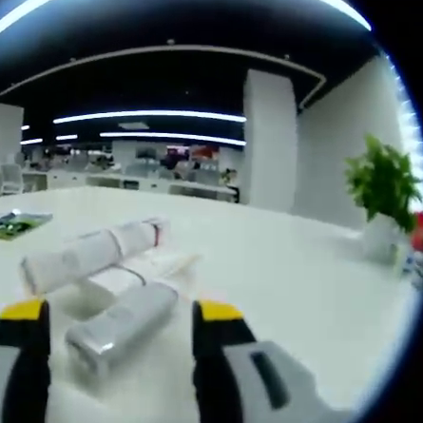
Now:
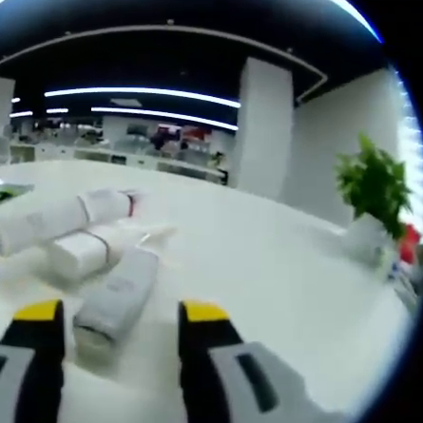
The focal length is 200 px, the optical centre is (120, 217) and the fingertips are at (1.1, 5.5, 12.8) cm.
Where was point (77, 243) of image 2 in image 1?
[112, 279]
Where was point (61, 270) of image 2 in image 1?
[96, 307]
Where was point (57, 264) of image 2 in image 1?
[92, 301]
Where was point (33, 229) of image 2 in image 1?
[66, 267]
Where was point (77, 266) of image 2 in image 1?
[113, 302]
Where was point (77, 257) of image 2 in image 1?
[113, 293]
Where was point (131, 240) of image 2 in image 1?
[162, 271]
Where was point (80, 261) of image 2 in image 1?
[116, 298]
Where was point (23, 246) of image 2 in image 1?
[57, 285]
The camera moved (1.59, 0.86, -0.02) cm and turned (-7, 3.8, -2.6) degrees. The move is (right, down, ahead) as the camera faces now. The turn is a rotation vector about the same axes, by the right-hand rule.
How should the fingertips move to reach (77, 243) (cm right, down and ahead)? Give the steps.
In image 1: (112, 279)
Lens distortion: small
Without the rotation = (112, 279) rotated by (7, -3.8, 2.6) degrees = (97, 253)
Parallax in x = 97 - 77 = 20 px
Pixels from centre = 97 - 120 = -23 px
Depth = (focal length · move right - pixels from centre · move ahead) / parallax = (200 · 1.59 - (-23) · (-0.02)) / 20 = (318 - 0.46) / 20 = 317.54 / 20 = 15.9 cm
Right of the camera ≈ -3.5 cm
Down from the camera ≈ 2.2 cm
From the fingertips = (right, down, depth) - fingertips = (-3.5, 2.2, 15.9) - (1.1, 5.5, 12.8) = (-4.6, -3.3, 3.1) cm
Would the fingertips close on that exact spot? no
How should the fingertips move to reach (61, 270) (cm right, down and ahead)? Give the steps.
In image 1: (96, 307)
Lens distortion: too large to triangulate
Depth by eye ≈ 15.0 cm
Right of the camera ≈ -4.7 cm
Down from the camera ≈ 4.3 cm
From the fingertips = (right, down, depth) - fingertips = (-4.7, 4.3, 15.0) - (1.1, 5.5, 12.8) = (-5.8, -1.2, 2.2) cm
Would the fingertips close on that exact spot? no
